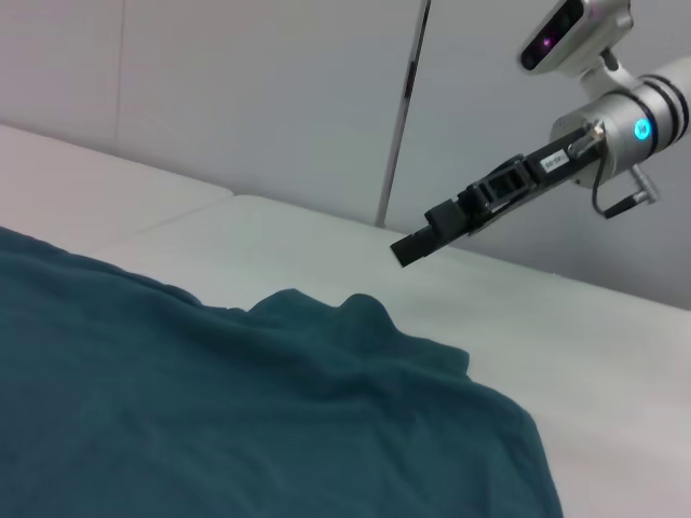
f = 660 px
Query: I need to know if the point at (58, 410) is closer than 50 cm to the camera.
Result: Yes.
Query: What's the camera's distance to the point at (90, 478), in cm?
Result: Roughly 32.0 cm.
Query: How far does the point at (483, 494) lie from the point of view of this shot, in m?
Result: Roughly 0.355 m.
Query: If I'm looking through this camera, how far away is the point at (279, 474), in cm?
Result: Roughly 34.6 cm.
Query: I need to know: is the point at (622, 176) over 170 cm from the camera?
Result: No.
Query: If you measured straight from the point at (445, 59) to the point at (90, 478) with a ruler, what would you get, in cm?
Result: Roughly 57.9 cm.
